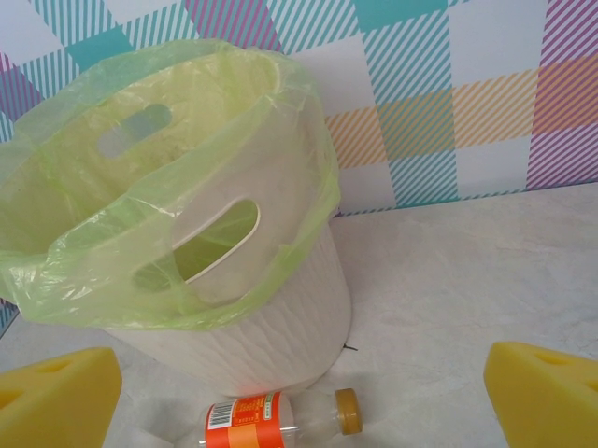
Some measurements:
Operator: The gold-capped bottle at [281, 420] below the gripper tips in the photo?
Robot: Yes.
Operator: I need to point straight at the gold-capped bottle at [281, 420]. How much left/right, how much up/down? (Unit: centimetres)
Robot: Left by 1.5 centimeters; down by 24.5 centimeters.
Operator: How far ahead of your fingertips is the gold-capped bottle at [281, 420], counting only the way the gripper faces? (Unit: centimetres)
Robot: Approx. 16.0 centimeters.
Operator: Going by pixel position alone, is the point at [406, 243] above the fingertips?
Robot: Yes.
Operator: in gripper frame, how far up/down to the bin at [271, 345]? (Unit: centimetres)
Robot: Down by 15.9 centimeters.
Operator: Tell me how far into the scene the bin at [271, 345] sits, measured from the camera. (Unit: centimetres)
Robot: Approx. 31.5 centimeters.
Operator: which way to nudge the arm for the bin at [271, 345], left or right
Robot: Left.
